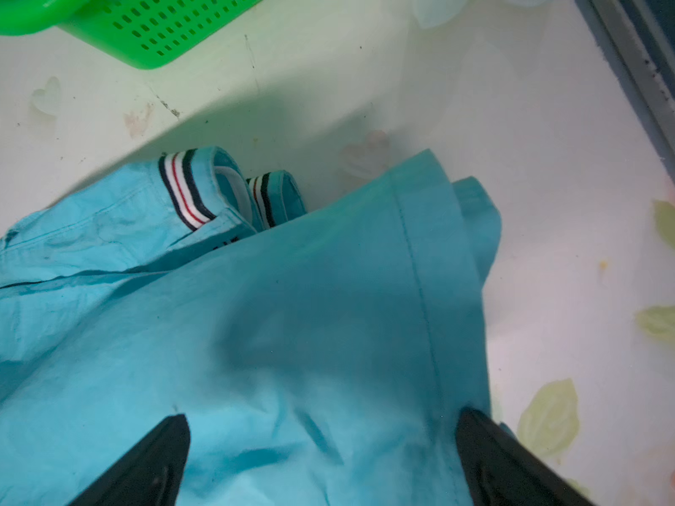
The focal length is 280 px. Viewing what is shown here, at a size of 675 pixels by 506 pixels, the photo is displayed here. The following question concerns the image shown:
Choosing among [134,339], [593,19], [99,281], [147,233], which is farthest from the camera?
[593,19]

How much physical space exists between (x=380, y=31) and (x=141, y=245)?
211 mm

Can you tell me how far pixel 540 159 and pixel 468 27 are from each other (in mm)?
97

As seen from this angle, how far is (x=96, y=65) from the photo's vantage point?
0.237 metres

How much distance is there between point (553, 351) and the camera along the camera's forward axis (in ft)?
0.635

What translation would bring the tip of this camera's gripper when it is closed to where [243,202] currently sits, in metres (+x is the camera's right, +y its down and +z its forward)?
(-0.042, -0.078, 0.053)

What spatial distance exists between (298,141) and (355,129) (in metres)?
0.042

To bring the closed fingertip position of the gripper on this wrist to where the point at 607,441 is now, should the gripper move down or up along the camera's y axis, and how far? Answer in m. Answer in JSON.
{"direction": "down", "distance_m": 0.056}

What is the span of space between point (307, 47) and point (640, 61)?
0.213 meters

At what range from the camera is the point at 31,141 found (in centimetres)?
24.4

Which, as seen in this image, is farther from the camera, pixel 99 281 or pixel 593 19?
pixel 593 19

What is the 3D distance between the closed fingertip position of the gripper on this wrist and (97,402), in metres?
0.116

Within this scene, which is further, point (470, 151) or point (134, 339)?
point (470, 151)

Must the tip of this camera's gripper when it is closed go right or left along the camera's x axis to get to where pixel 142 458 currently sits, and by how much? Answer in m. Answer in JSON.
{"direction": "left", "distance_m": 0.046}

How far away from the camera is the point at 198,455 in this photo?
12.2cm

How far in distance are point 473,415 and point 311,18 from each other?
25.3cm

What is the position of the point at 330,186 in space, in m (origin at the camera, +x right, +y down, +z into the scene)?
(-0.006, -0.046, 0.212)

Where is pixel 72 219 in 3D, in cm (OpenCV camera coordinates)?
(-16.1, -1.9, 15.9)

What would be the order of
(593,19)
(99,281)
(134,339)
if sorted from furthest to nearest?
(593,19), (99,281), (134,339)

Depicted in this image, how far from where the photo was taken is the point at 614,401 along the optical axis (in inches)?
7.43

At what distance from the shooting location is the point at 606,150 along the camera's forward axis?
196mm

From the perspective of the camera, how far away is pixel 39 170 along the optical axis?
24.2cm

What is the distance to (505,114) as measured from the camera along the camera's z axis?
0.663ft

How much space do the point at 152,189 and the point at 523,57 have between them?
0.797 ft

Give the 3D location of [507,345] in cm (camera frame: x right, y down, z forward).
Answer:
(11.1, 5.7, 19.6)

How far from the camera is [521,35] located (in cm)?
20.3

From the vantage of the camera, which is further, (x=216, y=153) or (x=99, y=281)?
(x=99, y=281)
